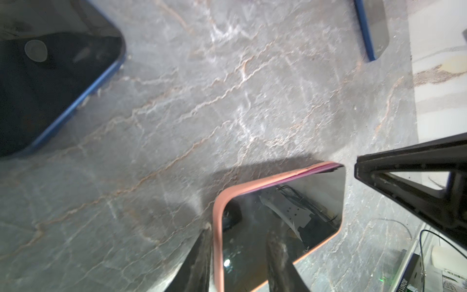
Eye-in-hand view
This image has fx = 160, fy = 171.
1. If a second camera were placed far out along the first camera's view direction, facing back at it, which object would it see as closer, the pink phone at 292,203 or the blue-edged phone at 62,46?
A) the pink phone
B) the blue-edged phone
A
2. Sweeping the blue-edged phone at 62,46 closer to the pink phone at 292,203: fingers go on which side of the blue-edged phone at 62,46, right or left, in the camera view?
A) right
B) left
B
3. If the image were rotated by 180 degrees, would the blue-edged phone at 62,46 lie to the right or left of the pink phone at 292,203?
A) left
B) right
B
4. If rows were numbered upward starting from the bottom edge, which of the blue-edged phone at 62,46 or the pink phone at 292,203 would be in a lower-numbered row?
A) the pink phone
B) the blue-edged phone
A
